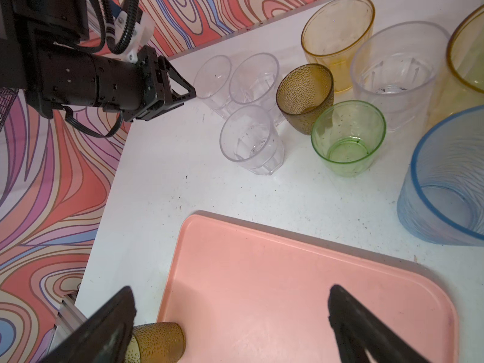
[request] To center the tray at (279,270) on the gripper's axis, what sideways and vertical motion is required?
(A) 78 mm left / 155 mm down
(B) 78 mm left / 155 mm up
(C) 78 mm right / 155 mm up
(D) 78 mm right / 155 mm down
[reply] (D)
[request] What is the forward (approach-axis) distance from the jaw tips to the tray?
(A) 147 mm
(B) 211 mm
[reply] (A)
